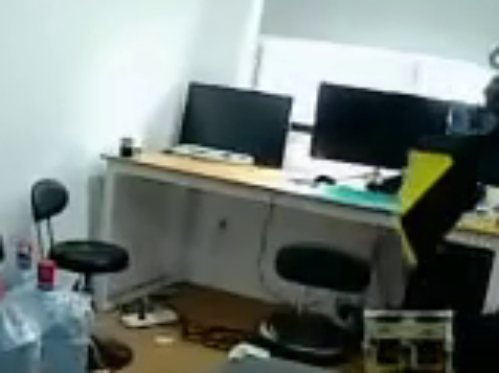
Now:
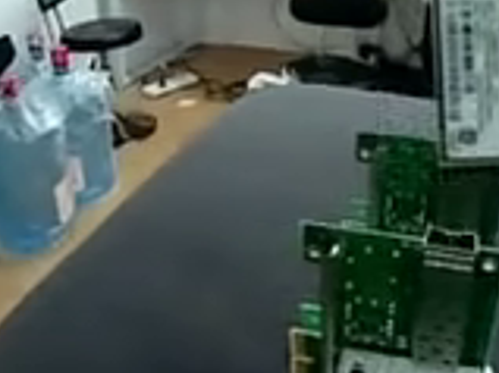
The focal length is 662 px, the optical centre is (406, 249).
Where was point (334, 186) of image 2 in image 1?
out of view
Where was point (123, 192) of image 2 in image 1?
out of view
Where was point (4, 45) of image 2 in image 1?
out of view
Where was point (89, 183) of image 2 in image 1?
out of view
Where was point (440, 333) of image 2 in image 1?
out of view
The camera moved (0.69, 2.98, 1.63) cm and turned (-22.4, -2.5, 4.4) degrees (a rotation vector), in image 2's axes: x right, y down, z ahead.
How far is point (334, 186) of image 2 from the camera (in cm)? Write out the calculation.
In image 1: out of view, so can't triangulate
Depth by eye ~ 53.9 cm
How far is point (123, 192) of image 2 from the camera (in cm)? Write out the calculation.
In image 1: out of view, so can't triangulate
Depth by eye ~ 200.3 cm
